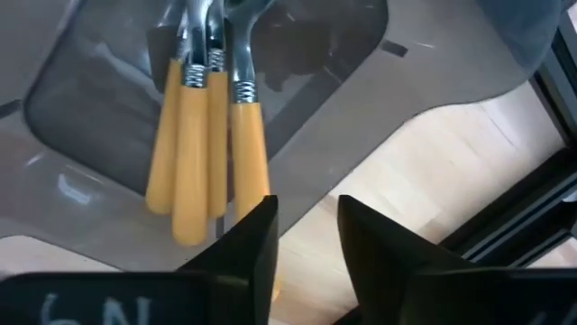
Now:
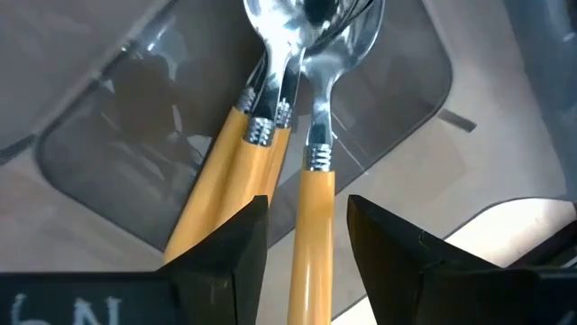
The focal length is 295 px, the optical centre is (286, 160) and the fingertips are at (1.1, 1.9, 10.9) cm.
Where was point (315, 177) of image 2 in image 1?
[243, 108]
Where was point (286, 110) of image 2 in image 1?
[218, 54]
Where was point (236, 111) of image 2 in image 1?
[173, 60]
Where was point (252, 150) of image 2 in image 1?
[192, 92]
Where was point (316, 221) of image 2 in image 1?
[248, 146]
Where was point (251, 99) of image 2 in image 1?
[184, 48]
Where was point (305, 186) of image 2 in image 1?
[234, 116]
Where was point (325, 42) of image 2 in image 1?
out of view
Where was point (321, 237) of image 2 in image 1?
[254, 159]
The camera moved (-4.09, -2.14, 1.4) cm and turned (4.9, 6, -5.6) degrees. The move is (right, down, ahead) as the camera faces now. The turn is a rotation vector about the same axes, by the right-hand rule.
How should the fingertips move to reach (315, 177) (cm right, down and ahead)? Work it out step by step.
Same point in image 1: (243, 108)
Lens distortion: small
Corrected for the turn = (243, 108) rotated by (-4.9, -6, 5.6) degrees = (216, 127)
Shift in x = 216 − 315 = -99 px
Pixels from centre = 216 − 286 = -70 px
Depth = (focal length × move right − pixels from centre × move ahead) ÷ shift = (295 × (-4.09) − (-70) × 1.4) ÷ (-99) = (-1206.55 − (-98)) ÷ (-99) = -1108.55 ÷ (-99) = 11.2 cm
Right of the camera = (x − centre x) × depth ÷ focal length = (315 − 286) × 11.2 ÷ 295 = 1.1 cm
Down from the camera = (y − centre y) × depth ÷ focal length = (177 − 160) × 11.2 ÷ 295 = 0.6 cm
Offset = (right, down, depth) − fingertips = (1.1, 0.6, 11.2) − (1.1, 1.9, 10.9) = (0.0, -1.3, 0.3) cm
Between the fingers? maybe
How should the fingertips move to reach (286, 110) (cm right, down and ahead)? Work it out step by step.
Same point in image 1: (218, 54)
Lens distortion: small
Corrected for the turn = (218, 54) rotated by (-4.9, -6, 5.6) degrees = (197, 72)
Shift in x = 197 − 286 = -89 px
Pixels from centre = 197 − 286 = -89 px
Depth = (focal length × move right − pixels from centre × move ahead) ÷ shift = (295 × (-4.09) − (-89) × 1.4) ÷ (-89) = (-1206.55 − (-124.6)) ÷ (-89) = -1081.95 ÷ (-89) = 12.2 cm
Right of the camera = (x − centre x) × depth ÷ focal length = (286 − 286) × 12.2 ÷ 295 = 0.0 cm
Down from the camera = (y − centre y) × depth ÷ focal length = (110 − 160) × 12.2 ÷ 295 = -2.1 cm
Offset = (right, down, depth) − fingertips = (0.0, -2.1, 12.2) − (1.1, 1.9, 10.9) = (-1.1, -4.0, 1.3) cm
Between the fingers? no
